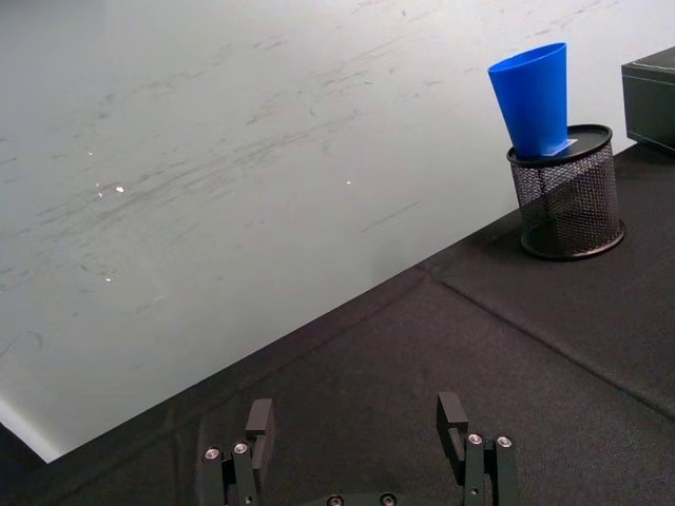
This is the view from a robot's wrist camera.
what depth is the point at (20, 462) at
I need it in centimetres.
57.6 centimetres
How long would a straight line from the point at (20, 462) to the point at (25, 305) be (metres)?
0.218 metres
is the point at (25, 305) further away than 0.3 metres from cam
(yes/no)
Yes
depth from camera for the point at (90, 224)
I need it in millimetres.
601 millimetres
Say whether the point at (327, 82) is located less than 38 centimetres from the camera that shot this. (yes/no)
No
